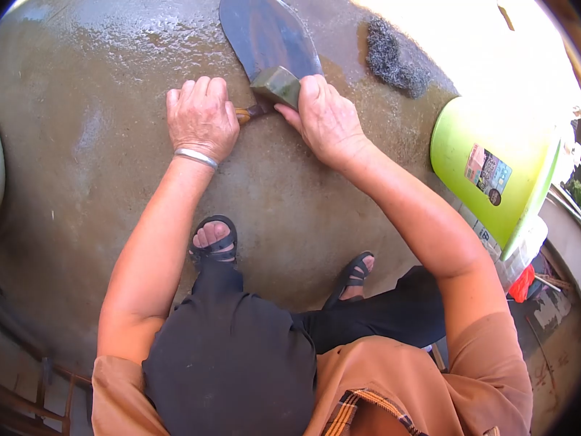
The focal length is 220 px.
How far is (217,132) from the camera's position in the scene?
0.795 feet

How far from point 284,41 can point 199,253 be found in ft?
1.26

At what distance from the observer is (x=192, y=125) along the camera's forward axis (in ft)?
0.77

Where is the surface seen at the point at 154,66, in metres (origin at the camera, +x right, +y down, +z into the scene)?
(-0.182, -0.210, 0.209)

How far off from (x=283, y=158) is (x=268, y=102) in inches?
4.15

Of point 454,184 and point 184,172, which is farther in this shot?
point 454,184

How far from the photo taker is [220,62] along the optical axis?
24.3 cm

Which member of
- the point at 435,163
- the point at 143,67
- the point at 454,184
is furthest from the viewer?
the point at 435,163

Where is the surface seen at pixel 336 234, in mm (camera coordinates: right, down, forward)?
(111, 39, 528)

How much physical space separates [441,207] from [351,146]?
138 millimetres

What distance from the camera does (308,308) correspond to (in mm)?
711

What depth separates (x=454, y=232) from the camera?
217 millimetres

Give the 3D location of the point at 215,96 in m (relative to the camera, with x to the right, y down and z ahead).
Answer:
(-0.086, -0.144, 0.224)

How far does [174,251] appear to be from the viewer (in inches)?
8.68

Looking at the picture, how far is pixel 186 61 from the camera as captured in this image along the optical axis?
225 millimetres

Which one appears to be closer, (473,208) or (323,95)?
(323,95)

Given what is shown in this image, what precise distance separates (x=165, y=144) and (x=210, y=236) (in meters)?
0.18

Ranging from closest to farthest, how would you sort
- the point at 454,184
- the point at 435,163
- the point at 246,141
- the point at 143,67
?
the point at 143,67 < the point at 246,141 < the point at 454,184 < the point at 435,163

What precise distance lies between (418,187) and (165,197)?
30.2 centimetres

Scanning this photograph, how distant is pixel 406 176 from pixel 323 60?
0.22m

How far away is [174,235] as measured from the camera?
220 mm

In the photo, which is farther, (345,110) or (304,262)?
(304,262)

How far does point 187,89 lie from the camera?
0.730ft
